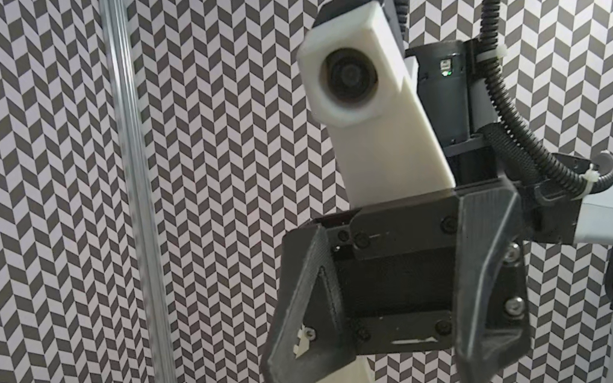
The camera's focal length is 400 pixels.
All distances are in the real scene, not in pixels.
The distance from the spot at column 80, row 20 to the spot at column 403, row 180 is 70.6 cm.
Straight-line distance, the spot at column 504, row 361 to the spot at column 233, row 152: 67.7 cm.
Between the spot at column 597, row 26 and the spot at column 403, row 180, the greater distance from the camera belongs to the spot at column 597, row 26.
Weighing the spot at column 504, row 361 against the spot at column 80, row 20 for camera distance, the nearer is the spot at column 504, row 361.
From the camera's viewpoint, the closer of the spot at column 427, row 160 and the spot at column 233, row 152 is the spot at column 427, row 160.
